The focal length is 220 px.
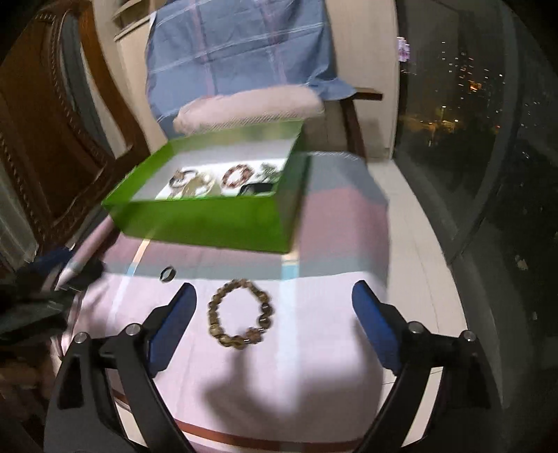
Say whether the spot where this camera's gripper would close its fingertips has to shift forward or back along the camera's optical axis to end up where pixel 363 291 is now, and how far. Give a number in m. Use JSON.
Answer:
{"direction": "back", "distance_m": 0.030}

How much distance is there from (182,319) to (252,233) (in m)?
0.13

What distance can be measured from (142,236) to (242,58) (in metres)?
0.96

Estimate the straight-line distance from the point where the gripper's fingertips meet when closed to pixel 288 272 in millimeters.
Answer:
76

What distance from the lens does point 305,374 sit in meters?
0.13

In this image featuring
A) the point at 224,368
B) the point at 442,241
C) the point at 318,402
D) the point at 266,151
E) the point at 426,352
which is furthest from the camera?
the point at 442,241

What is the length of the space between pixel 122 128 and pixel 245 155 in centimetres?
27.3

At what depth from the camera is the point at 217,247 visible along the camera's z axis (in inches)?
9.60

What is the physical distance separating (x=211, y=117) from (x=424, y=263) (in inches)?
32.09

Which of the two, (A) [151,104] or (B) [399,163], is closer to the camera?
(A) [151,104]

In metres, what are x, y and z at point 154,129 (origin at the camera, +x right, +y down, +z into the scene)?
(-0.775, -0.622, 1.110)

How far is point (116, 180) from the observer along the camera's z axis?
12.04 inches

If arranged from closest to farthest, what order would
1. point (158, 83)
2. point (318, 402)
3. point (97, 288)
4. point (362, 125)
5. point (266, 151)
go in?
point (318, 402) → point (97, 288) → point (266, 151) → point (158, 83) → point (362, 125)

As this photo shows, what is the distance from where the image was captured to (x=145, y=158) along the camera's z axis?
0.38m

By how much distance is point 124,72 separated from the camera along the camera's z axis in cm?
80.9

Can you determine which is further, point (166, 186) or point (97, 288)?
point (166, 186)

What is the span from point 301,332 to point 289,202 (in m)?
0.12

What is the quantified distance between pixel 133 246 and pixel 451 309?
85.9 cm

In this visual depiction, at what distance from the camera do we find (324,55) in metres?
0.74

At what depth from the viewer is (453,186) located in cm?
58.7

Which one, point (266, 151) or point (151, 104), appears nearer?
point (266, 151)

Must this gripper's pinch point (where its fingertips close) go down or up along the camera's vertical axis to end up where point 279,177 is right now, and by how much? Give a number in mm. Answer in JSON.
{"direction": "up", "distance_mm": 78}

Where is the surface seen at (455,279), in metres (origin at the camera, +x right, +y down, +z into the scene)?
(0.636, 0.190, 0.545)

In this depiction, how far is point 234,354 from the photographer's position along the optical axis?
0.503ft

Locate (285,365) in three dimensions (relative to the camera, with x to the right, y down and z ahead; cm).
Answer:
(0.7, 10.8, 14.2)

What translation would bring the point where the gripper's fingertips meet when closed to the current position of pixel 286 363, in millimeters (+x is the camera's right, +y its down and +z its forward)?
(7, 70, 13)

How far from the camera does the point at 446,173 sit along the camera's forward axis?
62.7 centimetres
